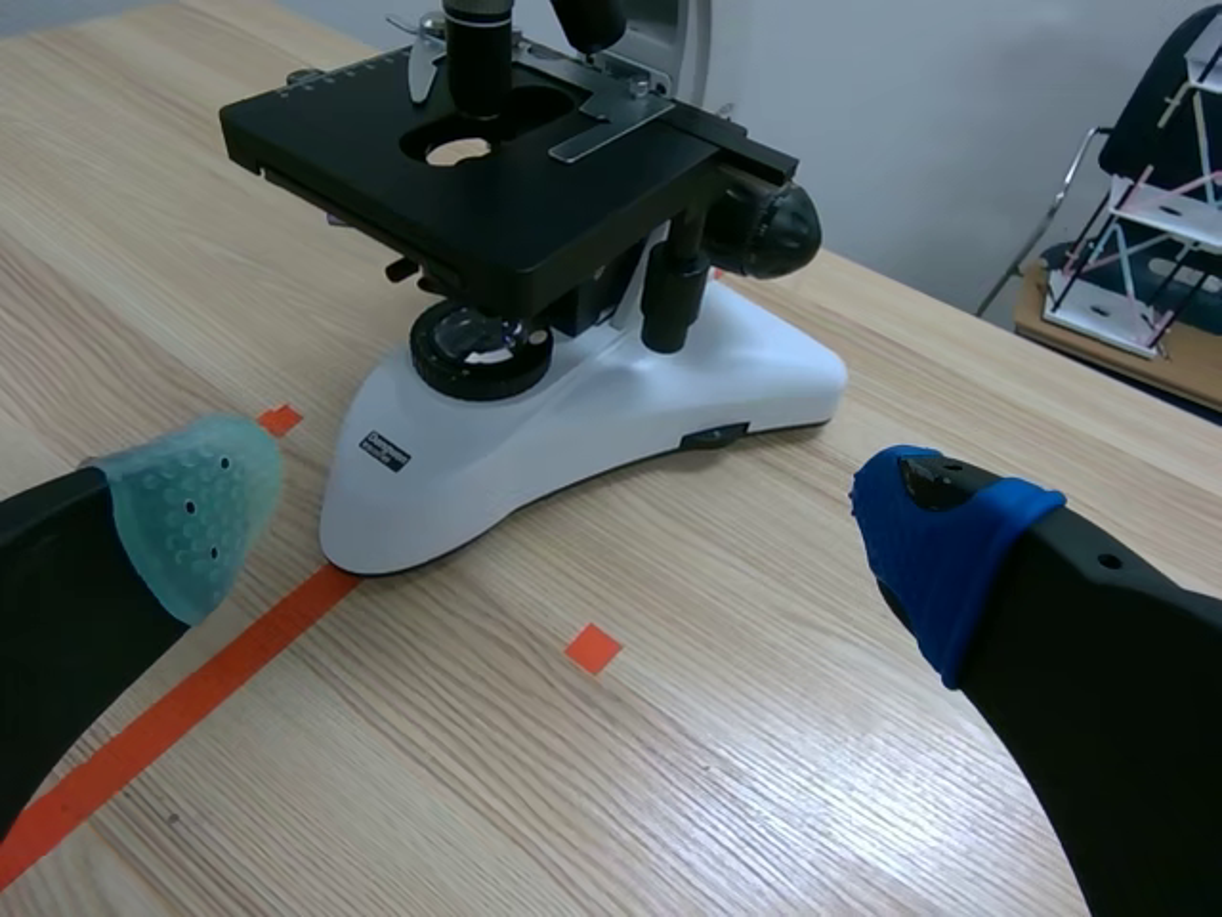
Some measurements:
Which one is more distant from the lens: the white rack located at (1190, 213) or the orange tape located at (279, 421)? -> The white rack.
